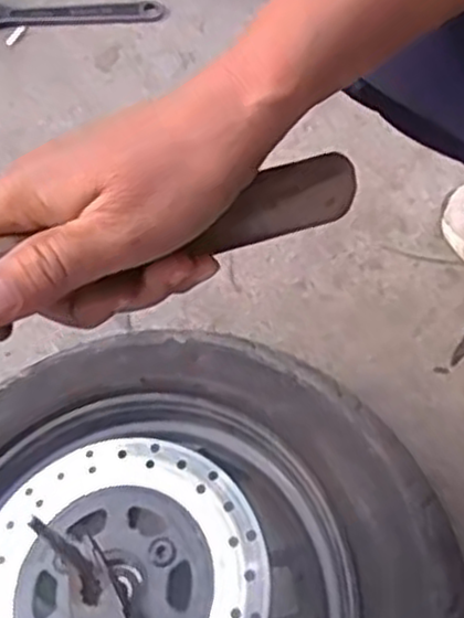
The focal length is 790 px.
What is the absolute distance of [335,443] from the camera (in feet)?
1.731

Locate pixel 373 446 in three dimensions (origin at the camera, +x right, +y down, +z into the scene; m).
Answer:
(0.088, 0.082, 0.525)

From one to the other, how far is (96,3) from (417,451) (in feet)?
1.828

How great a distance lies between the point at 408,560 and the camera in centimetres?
48.1

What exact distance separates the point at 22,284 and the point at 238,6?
0.655 m

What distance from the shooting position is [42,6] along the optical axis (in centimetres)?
81.4

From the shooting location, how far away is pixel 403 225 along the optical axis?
2.444 feet

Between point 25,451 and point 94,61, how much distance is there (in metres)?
0.424

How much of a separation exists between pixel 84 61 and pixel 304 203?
0.536 m

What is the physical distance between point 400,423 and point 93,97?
0.423 metres

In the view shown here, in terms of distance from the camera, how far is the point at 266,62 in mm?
295

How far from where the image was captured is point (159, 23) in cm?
82.7

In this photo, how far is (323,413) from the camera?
1.772 feet

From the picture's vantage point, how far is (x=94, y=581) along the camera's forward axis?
44.3 centimetres

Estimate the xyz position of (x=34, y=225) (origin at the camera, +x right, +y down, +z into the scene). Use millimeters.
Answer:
(-70, -30, 276)

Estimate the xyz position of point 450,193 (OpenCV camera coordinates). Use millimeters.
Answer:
(204, -111, 745)

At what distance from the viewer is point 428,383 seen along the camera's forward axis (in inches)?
27.06
